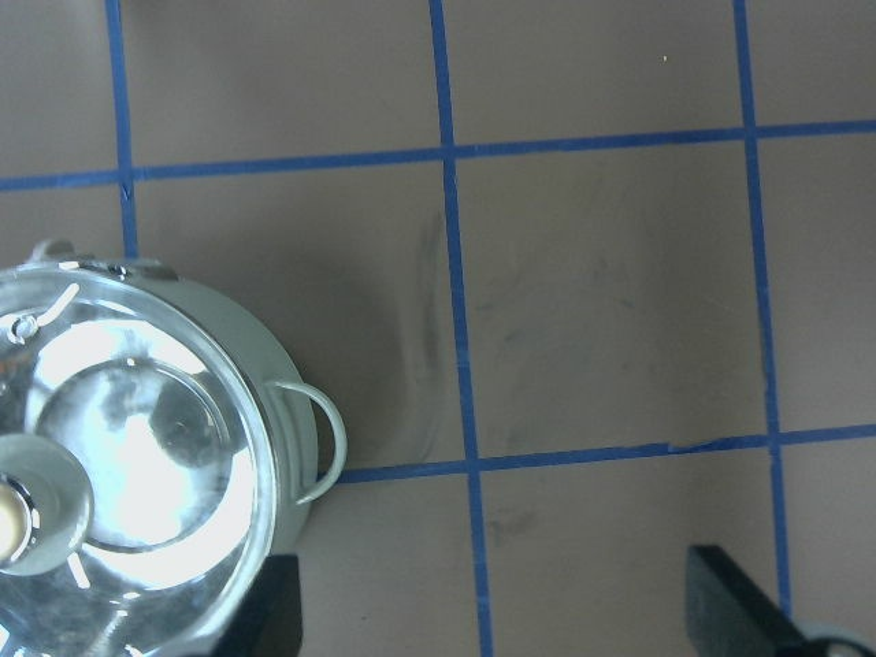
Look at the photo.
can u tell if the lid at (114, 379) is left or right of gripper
left
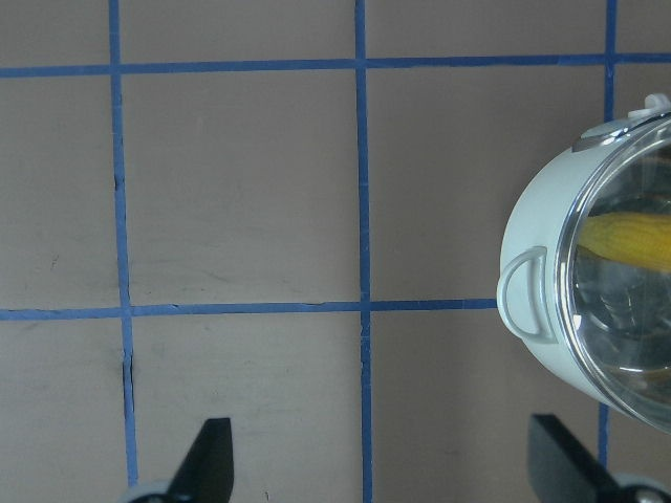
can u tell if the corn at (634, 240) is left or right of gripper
right
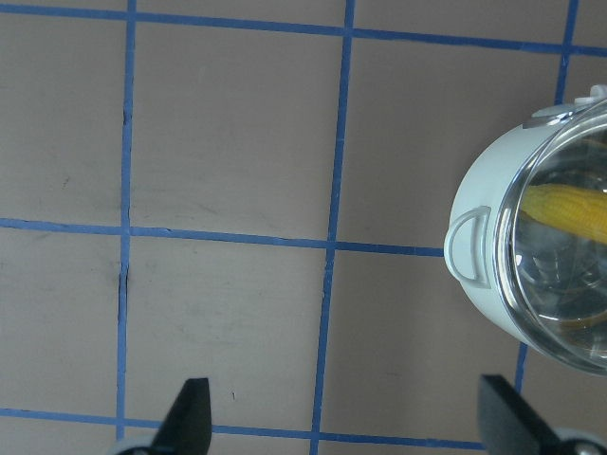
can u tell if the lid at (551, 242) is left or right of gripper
right
